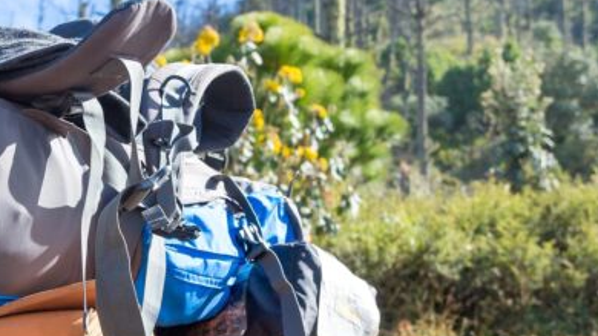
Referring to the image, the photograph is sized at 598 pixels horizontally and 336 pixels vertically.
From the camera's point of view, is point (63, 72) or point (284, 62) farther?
point (284, 62)

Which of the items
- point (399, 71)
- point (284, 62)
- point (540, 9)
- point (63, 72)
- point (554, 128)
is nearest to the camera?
point (63, 72)

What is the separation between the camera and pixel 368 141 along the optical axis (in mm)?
11830

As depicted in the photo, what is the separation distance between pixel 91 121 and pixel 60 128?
75 mm

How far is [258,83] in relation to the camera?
27.7 feet

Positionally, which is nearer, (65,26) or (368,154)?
(65,26)

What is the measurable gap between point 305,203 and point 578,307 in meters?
2.25

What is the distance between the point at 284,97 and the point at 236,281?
453 centimetres

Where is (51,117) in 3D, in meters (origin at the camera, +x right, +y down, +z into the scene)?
(-0.57, -0.12, 1.97)

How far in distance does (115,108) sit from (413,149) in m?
29.5

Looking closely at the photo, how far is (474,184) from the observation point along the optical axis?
9211mm

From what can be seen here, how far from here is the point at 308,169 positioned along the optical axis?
6720 mm

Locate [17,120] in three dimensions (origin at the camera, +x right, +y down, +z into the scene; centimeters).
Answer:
(-63, -11, 191)

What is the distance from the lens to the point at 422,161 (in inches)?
766

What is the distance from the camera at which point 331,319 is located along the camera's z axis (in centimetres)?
249

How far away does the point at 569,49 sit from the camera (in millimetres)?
34838

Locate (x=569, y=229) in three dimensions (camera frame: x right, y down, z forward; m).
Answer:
(2.28, 0.52, 7.84)

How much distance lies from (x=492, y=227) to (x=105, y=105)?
233 inches

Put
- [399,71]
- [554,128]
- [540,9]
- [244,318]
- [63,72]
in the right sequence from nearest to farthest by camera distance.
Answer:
[63,72]
[244,318]
[554,128]
[399,71]
[540,9]

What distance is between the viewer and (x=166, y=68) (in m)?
2.45

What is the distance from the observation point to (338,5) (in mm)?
8904

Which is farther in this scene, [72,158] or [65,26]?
[65,26]

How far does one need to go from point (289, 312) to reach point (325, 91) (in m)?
8.70
